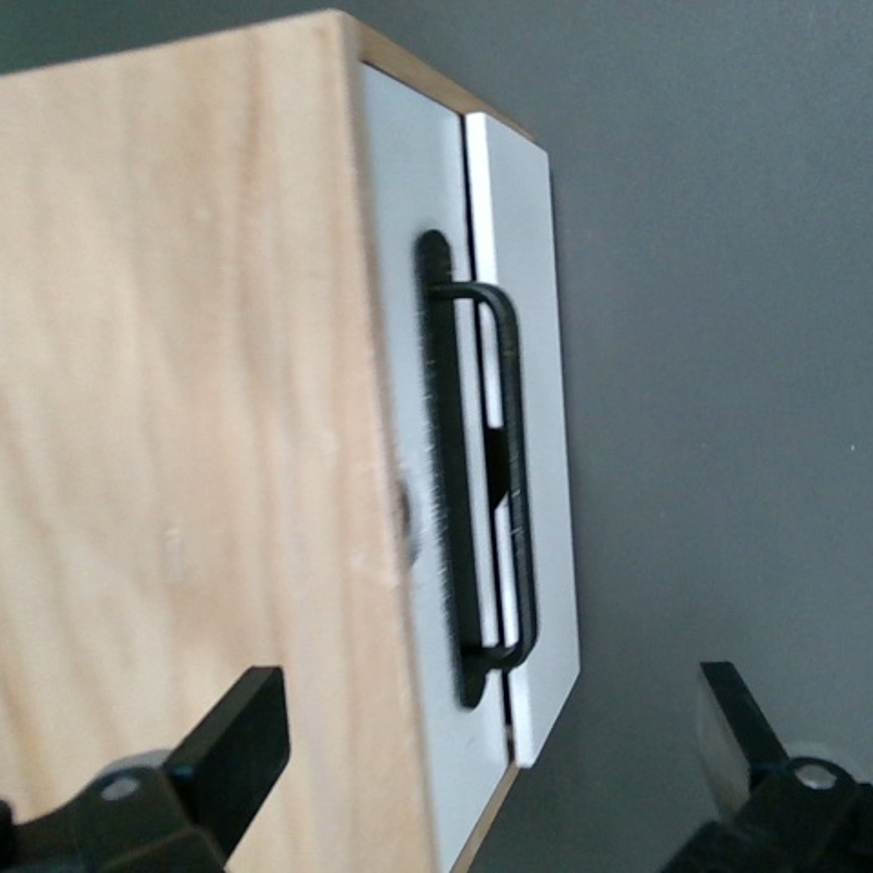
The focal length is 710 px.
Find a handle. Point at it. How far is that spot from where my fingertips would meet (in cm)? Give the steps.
Where the fingertips would meet: at (494, 710), depth ≈ 16.4 cm
Handle: at (482, 659), depth ≈ 32.0 cm
Ahead = object depth − fingertip depth = 32.0 − 16.4 = 15.6 cm
Right of the fingertips ≈ -1.5 cm
Down from the fingertips ≈ 3.6 cm
Total distance = √(ahead² + right² + down²) = √(15.6² + (-1.5)² + 3.6²) = 16.1 cm
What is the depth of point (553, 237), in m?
0.421
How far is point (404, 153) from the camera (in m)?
0.260
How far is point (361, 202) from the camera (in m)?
0.229
